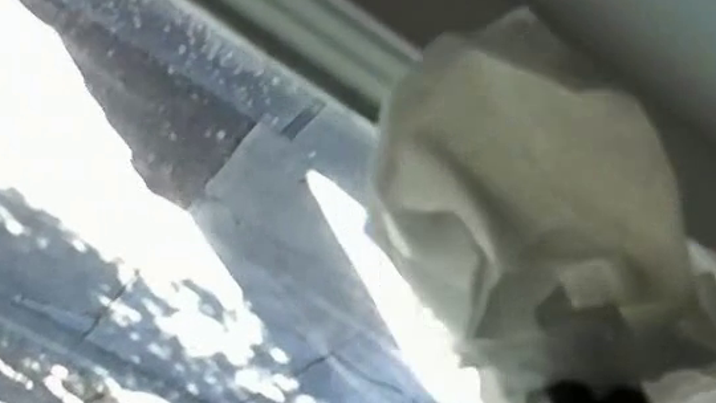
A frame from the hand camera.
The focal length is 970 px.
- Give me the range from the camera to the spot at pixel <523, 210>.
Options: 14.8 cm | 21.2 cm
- 14.8 cm
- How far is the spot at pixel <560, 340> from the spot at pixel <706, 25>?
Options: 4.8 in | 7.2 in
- 7.2 in
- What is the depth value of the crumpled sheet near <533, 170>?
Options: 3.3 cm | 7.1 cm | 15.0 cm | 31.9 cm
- 15.0 cm
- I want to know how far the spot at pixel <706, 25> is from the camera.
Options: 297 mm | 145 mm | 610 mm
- 297 mm
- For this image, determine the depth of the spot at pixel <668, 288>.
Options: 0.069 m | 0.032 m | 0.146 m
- 0.146 m
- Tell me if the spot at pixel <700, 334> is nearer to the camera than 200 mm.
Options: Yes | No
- Yes
